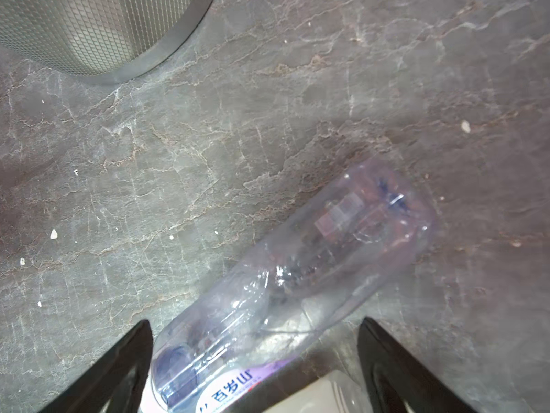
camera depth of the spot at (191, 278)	17 centimetres.
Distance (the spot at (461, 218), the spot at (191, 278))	18 centimetres.
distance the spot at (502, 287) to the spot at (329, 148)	12 centimetres.
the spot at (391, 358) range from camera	8 centimetres.
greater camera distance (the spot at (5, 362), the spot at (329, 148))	The spot at (5, 362).
